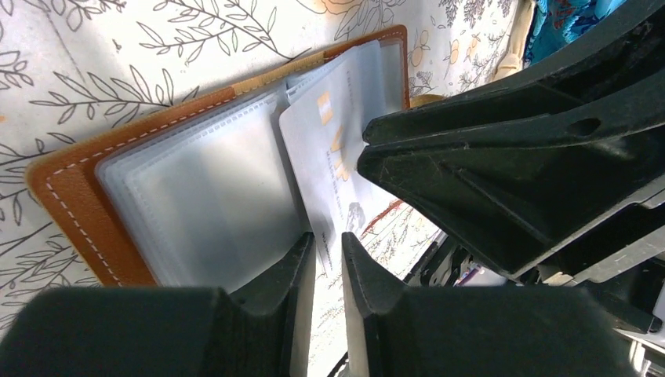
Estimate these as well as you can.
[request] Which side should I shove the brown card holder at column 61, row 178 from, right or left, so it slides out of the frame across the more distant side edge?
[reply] left
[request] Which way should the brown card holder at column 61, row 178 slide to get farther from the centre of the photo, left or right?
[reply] left
